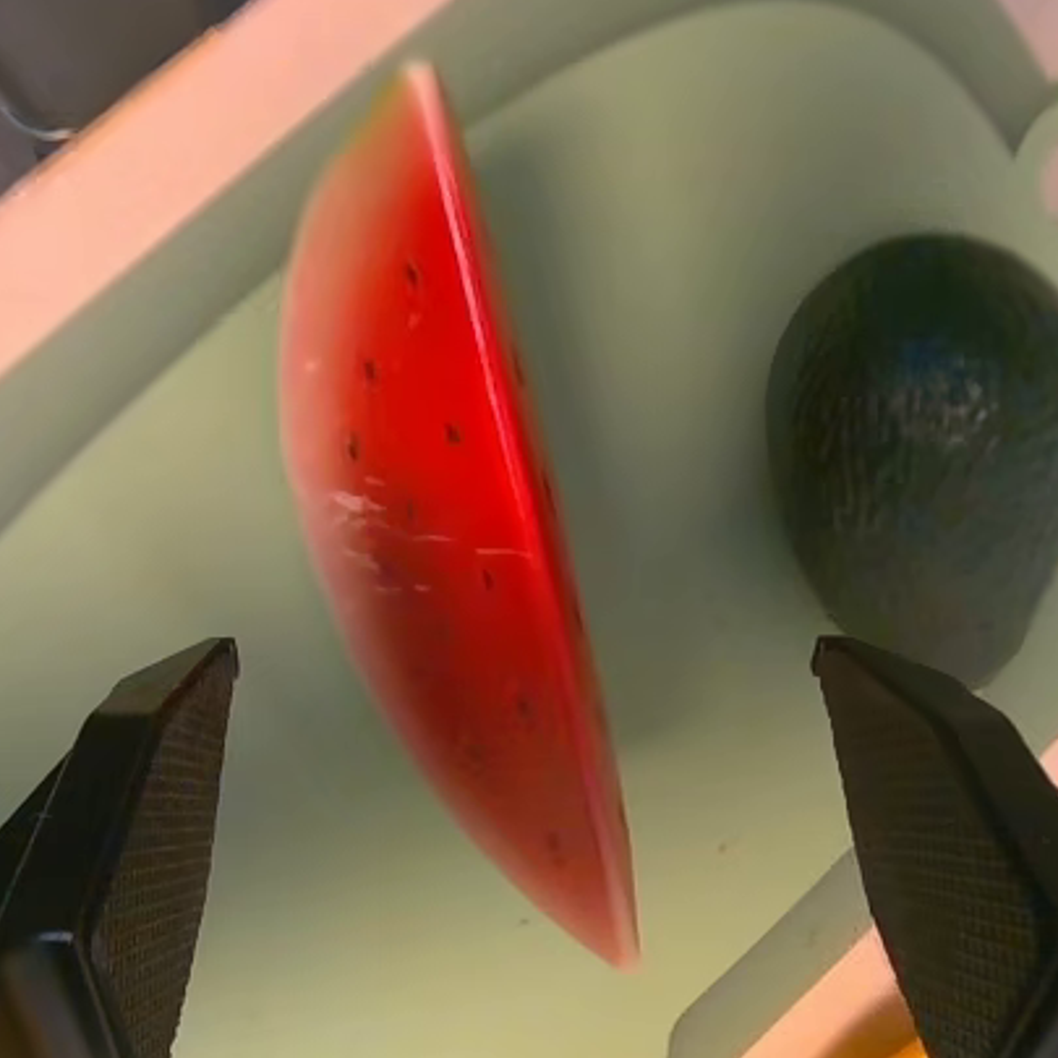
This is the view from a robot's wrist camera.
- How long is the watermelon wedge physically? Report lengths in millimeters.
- Measured end to end, the watermelon wedge is approximately 117 mm.
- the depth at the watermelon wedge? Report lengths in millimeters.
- The z-distance from the camera to the watermelon wedge is 148 mm.
